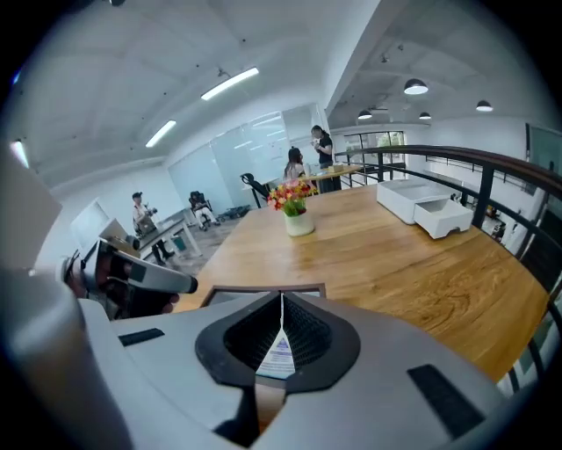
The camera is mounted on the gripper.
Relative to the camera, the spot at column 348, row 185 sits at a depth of 283 cm.
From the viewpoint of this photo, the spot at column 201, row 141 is 310 cm away.
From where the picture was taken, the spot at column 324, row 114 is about 251 cm away.
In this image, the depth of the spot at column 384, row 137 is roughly 411 cm.
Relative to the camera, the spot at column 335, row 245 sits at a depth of 37 cm.
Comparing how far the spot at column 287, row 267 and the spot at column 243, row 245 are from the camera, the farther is the spot at column 243, row 245.
